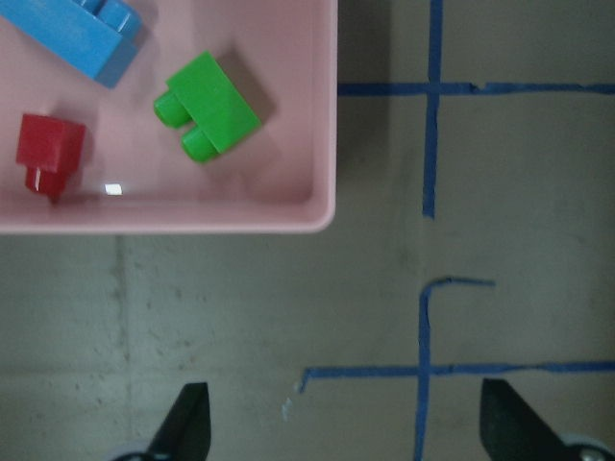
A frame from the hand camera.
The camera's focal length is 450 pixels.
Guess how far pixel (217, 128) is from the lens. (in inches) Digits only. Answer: 12.6
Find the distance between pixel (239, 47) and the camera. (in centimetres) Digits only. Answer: 34.7
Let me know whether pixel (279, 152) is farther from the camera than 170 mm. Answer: Yes
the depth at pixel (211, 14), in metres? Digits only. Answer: 0.343
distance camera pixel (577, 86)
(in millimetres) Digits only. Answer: 362
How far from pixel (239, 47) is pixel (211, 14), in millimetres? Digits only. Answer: 32
